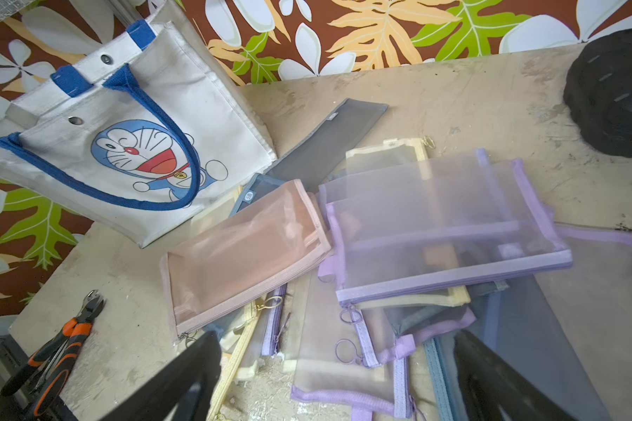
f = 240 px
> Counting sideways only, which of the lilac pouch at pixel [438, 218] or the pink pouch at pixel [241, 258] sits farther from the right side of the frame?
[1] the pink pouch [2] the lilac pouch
1
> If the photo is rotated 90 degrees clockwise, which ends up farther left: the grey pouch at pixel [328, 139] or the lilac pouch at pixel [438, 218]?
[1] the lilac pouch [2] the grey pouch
1
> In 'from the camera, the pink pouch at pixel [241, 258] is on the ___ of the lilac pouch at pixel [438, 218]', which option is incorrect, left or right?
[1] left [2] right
2
